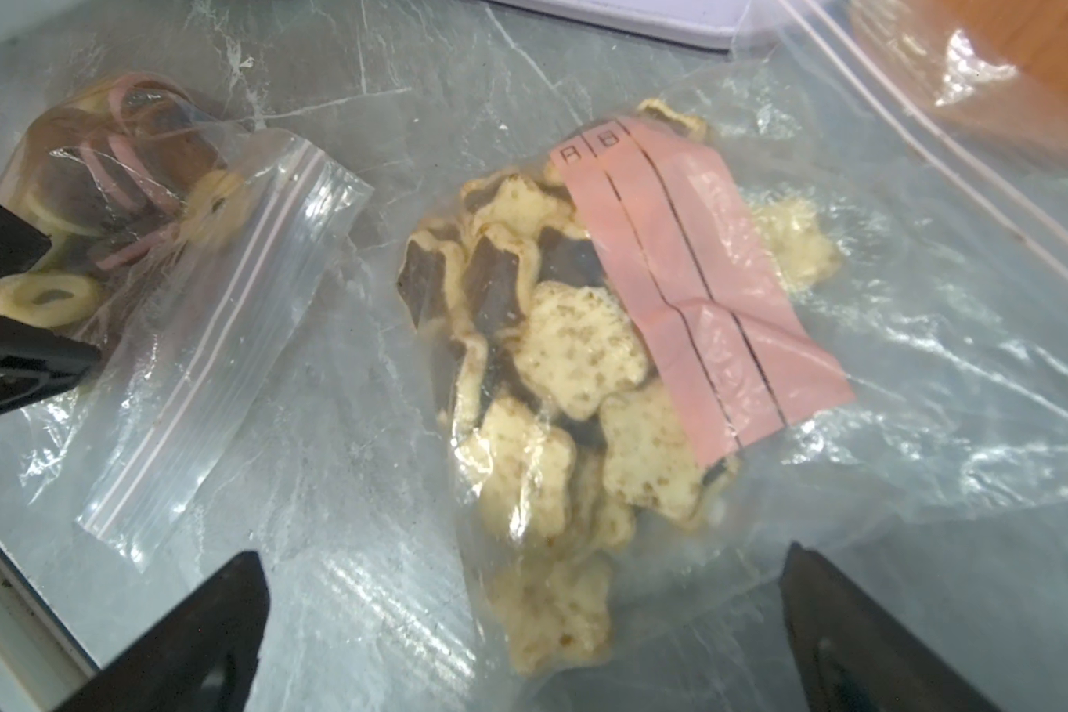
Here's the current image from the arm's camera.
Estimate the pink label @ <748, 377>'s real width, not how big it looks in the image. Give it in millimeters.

37

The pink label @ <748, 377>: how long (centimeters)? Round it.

8

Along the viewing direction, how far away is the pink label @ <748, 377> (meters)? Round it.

0.12

